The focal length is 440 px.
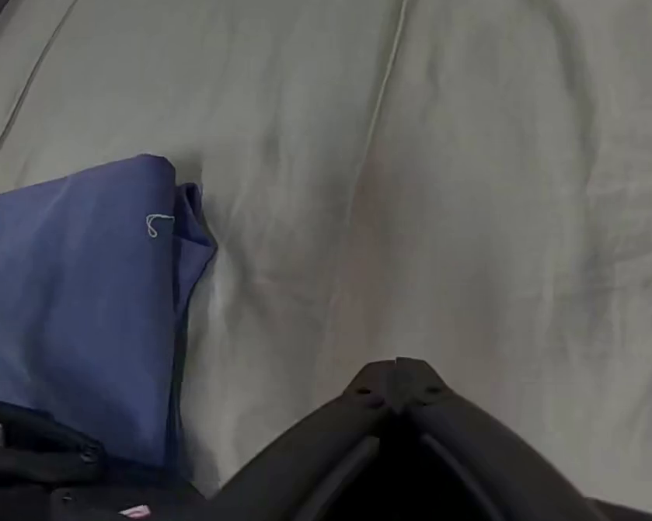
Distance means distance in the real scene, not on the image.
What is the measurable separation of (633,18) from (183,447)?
0.970 ft

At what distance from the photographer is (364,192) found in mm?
189

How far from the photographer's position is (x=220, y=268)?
0.21 metres

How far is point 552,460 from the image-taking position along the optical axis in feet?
0.42

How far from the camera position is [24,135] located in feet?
1.28

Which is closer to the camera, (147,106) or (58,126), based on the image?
(147,106)

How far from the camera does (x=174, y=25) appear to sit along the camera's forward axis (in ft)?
1.02

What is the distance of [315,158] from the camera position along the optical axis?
206 millimetres

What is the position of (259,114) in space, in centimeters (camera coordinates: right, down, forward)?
(-3.8, -7.9, 23.2)

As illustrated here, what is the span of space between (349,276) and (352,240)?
0.01 m

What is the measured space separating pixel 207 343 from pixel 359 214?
0.304ft

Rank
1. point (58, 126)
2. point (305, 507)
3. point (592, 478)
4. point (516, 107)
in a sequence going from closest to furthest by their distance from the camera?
point (305, 507)
point (592, 478)
point (516, 107)
point (58, 126)

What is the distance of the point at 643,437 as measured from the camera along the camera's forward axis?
0.12 m

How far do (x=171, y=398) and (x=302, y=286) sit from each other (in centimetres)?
9.1

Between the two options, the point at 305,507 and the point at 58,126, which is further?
the point at 58,126

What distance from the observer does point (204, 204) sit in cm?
23.0

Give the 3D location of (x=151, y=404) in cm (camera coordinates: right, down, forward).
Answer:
(-8.8, 7.4, 20.8)

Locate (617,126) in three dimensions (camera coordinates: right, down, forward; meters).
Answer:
(0.117, -0.051, 0.145)

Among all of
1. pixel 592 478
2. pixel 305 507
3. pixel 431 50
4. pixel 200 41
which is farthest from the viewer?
pixel 200 41

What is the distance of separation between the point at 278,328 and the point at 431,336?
0.215 feet

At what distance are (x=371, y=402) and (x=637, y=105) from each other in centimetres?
15.8

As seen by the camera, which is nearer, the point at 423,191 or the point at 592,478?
the point at 592,478

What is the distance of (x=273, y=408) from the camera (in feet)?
0.59
